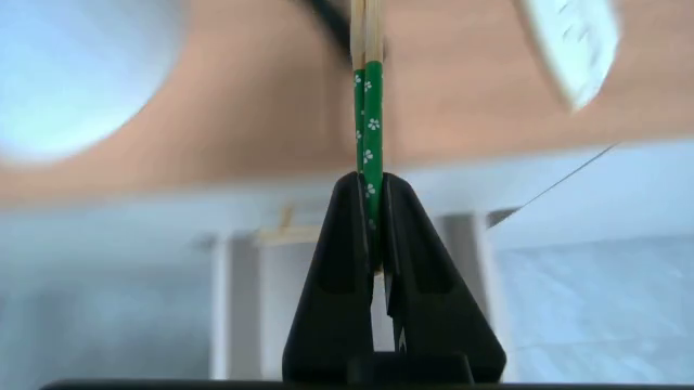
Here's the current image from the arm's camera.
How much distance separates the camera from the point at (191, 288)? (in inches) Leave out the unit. 36.1
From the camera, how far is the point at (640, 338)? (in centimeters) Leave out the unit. 81.3
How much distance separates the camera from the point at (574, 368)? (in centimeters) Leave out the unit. 81.9
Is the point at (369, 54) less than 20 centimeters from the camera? yes
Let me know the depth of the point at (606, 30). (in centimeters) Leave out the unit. 20.5
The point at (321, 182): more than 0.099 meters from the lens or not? yes
